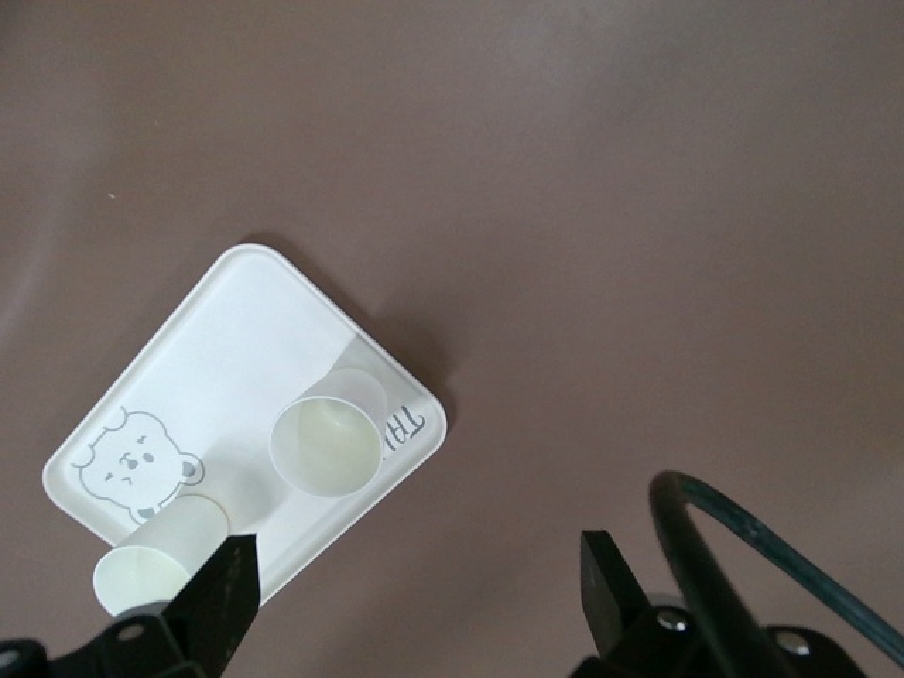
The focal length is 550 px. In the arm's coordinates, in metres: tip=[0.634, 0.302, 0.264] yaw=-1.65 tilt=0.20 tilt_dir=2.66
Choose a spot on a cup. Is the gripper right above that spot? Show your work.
Cup: pixel (328, 434)
Spot straight below the gripper: (465, 315)
Offset right in the picture ≈ -0.101 m
Offset up in the picture ≈ -0.082 m
Picture right, in the arm's axes = (cos(yaw), sin(yaw)) = (cos(-1.65), sin(-1.65)) = (-0.079, -0.997)
Picture up, in the arm's axes = (-sin(yaw), cos(yaw)) = (0.997, -0.079)
Move = offset right × picture right + offset up × picture up = -0.101 × (-0.079, -0.997) + (-0.082) × (0.997, -0.079) = (-0.074, 0.107) m
Goal = tip + move = (0.634, 0.302) + (-0.074, 0.107) = (0.560, 0.409) m
Distance to move = √((-0.074)² + 0.107²) = 0.130 m
Lined up (within 0.02 m)? 0.130 ≥ 0.02, so no
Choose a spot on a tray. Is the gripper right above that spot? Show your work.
Tray: pixel (256, 332)
Spot straight below the gripper: (465, 315)
Offset right in the picture ≈ -0.162 m
Offset up in the picture ≈ -0.013 m
Picture right, in the arm's axes = (cos(yaw), sin(yaw)) = (cos(-1.65), sin(-1.65)) = (-0.079, -0.997)
Picture up, in the arm's axes = (-sin(yaw), cos(yaw)) = (0.997, -0.079)
Move = offset right × picture right + offset up × picture up = -0.162 × (-0.079, -0.997) + (-0.013) × (0.997, -0.079) = (0.000, 0.163) m
Goal = tip + move = (0.634, 0.302) + (0.000, 0.163) = (0.634, 0.465) m
Distance to move = √(0.000² + 0.163²) = 0.163 m
Lined up (within 0.02 m)? 0.163 ≥ 0.02, so no
